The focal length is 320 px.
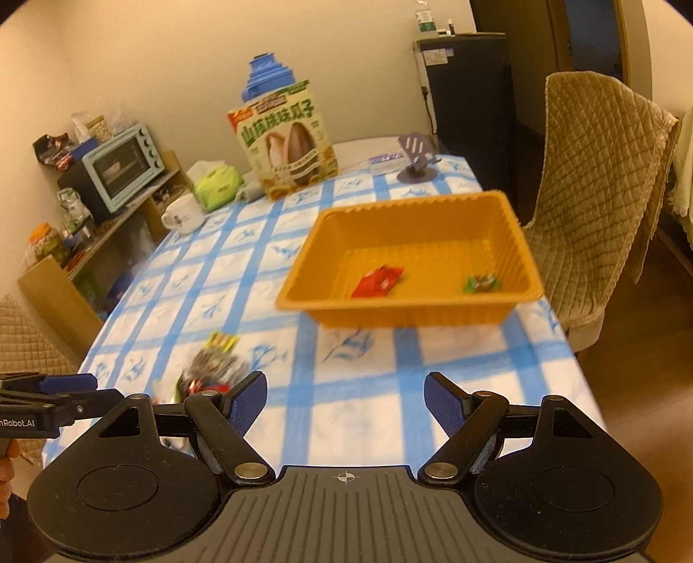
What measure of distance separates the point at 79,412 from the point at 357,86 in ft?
4.524

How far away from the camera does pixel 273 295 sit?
0.472m

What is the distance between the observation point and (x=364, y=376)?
0.331m

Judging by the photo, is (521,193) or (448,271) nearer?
(448,271)

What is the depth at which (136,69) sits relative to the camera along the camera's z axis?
1001 millimetres

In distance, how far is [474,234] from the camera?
0.435m

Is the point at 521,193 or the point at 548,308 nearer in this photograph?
the point at 548,308

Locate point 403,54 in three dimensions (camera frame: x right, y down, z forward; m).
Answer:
(0.230, -0.981, 1.010)

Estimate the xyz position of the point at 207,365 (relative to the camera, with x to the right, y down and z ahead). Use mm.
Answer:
(-172, 81, 370)

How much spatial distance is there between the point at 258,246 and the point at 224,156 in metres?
1.078

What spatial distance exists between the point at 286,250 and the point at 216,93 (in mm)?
1135

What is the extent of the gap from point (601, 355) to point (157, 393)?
1.372m

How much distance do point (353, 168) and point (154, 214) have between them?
3.329ft

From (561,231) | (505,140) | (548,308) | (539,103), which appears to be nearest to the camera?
(548,308)

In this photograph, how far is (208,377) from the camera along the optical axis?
1.177 ft

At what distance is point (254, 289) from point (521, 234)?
38.7cm

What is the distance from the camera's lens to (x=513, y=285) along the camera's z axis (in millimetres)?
321

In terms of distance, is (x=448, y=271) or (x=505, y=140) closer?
(x=448, y=271)

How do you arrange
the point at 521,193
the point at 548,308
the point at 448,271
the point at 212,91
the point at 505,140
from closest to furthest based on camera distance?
the point at 548,308
the point at 448,271
the point at 505,140
the point at 212,91
the point at 521,193

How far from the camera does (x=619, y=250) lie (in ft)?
1.770

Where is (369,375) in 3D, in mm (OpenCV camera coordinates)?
(24, 79, 330)

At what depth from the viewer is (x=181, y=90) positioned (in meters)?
1.121

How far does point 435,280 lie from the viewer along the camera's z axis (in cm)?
40.6
